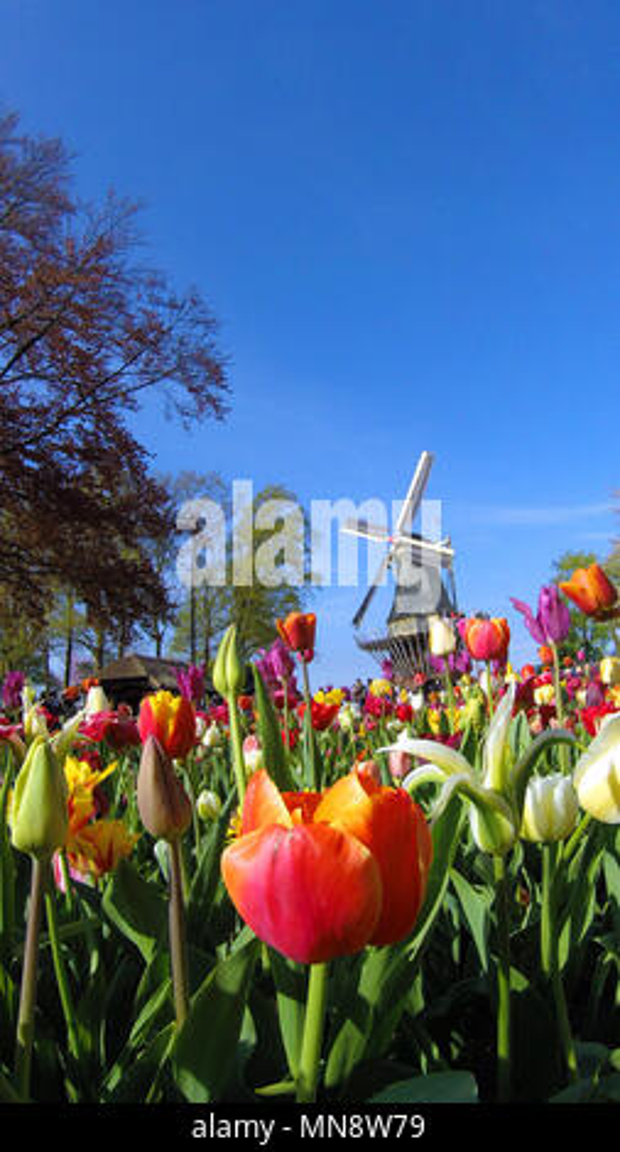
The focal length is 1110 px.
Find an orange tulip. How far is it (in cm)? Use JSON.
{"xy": [329, 866], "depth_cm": 49.4}
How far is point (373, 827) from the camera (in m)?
0.510
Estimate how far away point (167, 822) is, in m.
0.640
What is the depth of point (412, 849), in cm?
52.1
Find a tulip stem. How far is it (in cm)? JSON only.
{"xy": [503, 979], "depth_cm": 59.1}
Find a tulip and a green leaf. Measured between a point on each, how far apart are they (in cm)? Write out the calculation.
Tulip: pixel (40, 844), depth ≈ 58.4 cm
Green leaf: pixel (393, 966), depth ≈ 59.8 cm
Gap across the image ≈ 19.9 cm
Depth gap = 59.8 − 58.4 = 1.4 cm
Total distance = √(gap across the image² + depth gap²) = √(19.9² + 1.4²) = 19.9 cm
